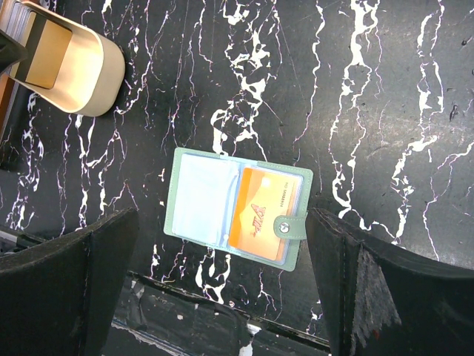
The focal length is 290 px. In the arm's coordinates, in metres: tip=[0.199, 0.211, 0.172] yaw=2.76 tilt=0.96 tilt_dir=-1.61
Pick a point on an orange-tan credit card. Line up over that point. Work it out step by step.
Orange-tan credit card: at (265, 192)
Spot straight below the gripper: (290, 197)
Offset right in the image ≈ -0.026 m
Offset up in the image ≈ 0.005 m
Image right, in the arm's axes = (cos(yaw), sin(yaw)) = (cos(2.76), sin(2.76)) = (-0.928, 0.372)
Image up, in the arm's axes = (-sin(yaw), cos(yaw)) = (-0.372, -0.928)
Move = offset right * image right + offset up * image up = -0.026 * (-0.928, 0.372) + 0.005 * (-0.372, -0.928) = (0.022, -0.014) m
Goal = tip + move = (0.199, 0.211) + (0.022, -0.014) = (0.221, 0.197) m
Length of the move = sqrt(0.022^2 + (-0.014)^2) = 0.026 m
Lined up to begin with (within 0.02 m)? 0.026 >= 0.02, so no
